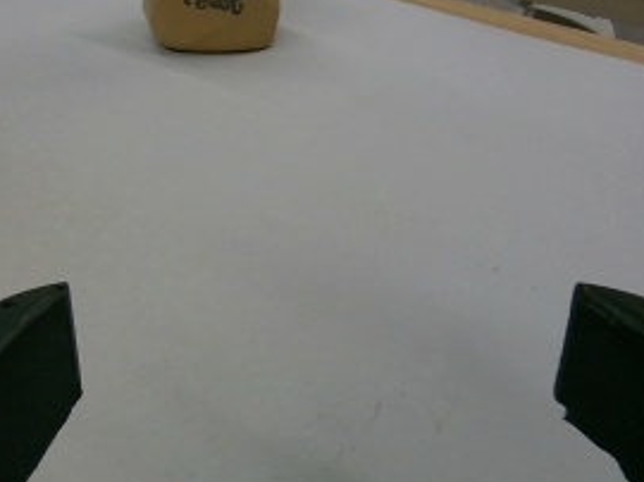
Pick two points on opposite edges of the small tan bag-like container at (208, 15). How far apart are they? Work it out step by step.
Actual size: about 7.5 cm
Edges: (146, 16), (277, 16)
Size in pixels = 277 - 146 = 131 px
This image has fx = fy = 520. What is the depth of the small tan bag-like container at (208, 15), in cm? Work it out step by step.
Distance = focal length * actual size / size in pixels = 520 * 7.5 / 131 = 29.8 cm
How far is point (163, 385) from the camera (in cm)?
15.5
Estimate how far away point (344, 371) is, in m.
0.162
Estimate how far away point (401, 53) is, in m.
0.320
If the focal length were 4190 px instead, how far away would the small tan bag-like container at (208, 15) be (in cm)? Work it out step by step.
Distance = focal length * actual size / size in pixels = 4190 * 7.5 / 131 = 239.9 cm
